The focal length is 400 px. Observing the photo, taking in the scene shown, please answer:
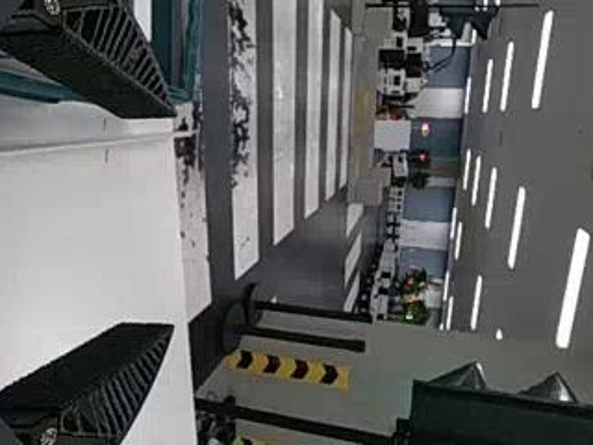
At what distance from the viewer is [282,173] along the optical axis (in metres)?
3.426

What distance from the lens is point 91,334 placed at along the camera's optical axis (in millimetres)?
491

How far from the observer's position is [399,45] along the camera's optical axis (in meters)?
8.293

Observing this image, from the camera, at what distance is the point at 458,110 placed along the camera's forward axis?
13063 mm

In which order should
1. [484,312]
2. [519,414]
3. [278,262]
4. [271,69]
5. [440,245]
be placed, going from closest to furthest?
1. [519,414]
2. [271,69]
3. [278,262]
4. [484,312]
5. [440,245]

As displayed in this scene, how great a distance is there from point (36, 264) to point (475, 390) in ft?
5.512

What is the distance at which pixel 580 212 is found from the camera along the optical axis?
370.9cm

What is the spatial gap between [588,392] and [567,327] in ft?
5.595

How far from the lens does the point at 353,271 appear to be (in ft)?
26.858

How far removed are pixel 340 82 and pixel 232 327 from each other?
3859 mm

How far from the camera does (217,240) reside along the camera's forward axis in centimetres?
241.2

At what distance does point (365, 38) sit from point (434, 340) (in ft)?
16.918

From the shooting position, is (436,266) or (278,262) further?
(436,266)

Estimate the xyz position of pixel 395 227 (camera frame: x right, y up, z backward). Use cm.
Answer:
(356.4, -16.3, -1426.9)

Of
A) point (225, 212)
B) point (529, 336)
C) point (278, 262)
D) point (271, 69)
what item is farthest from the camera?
point (529, 336)

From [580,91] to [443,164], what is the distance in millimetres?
9780

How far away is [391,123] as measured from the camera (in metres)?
8.402

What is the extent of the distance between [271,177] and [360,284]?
681.6 cm

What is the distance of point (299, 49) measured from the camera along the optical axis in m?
3.555

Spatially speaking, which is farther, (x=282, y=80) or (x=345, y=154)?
(x=345, y=154)

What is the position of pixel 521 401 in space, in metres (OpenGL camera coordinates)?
(0.896, -0.713, -1.546)

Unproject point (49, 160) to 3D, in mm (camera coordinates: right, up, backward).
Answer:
(-250, 63, -416)

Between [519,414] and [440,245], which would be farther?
[440,245]
